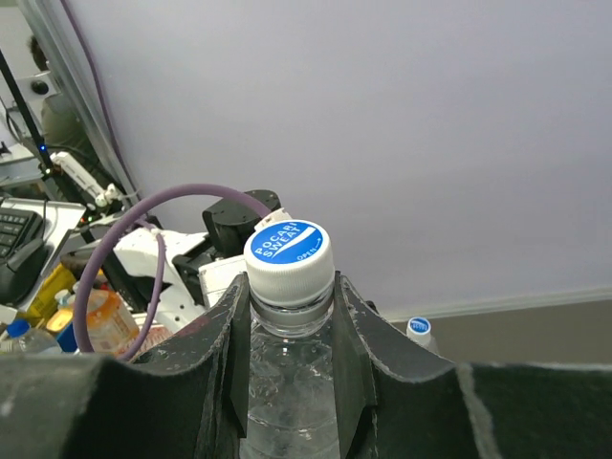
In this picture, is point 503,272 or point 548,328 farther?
point 503,272

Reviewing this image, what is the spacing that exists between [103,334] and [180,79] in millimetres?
550

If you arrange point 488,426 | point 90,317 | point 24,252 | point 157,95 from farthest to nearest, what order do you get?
point 90,317 → point 157,95 → point 24,252 → point 488,426

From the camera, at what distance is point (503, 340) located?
0.691 meters

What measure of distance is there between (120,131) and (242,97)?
0.242m

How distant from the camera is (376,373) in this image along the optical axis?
0.061 m

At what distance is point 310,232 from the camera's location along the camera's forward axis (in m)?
0.129

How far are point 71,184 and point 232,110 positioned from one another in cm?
90.1

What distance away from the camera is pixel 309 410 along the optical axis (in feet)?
0.469

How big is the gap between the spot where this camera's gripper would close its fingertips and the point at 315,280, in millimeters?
31

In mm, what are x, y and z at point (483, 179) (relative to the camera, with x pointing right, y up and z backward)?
(323, 97, -679)

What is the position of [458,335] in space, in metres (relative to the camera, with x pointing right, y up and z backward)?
(0.296, -0.199, -0.724)

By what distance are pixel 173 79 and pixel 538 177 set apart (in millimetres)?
662

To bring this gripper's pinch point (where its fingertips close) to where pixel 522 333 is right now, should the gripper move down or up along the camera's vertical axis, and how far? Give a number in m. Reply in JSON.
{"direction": "down", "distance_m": 0.168}

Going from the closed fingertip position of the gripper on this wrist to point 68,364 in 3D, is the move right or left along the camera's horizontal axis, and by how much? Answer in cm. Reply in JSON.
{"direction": "left", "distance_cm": 1.8}

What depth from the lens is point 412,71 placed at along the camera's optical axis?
1.926 ft

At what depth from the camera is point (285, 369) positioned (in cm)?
13.7

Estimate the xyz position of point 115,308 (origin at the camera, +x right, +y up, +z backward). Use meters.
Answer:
(-0.417, -0.166, -0.815)

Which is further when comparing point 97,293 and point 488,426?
point 97,293

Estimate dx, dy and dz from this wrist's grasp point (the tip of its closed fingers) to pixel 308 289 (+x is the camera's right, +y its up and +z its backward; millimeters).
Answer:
(5, 2, 30)

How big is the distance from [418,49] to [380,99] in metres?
0.092

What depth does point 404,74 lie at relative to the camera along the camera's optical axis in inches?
23.26

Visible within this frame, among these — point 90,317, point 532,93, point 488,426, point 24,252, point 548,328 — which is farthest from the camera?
point 90,317

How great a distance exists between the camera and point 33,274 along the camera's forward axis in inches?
21.39

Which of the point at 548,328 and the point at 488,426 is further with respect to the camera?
the point at 548,328

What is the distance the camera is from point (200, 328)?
92mm

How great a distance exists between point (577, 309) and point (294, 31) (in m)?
0.721
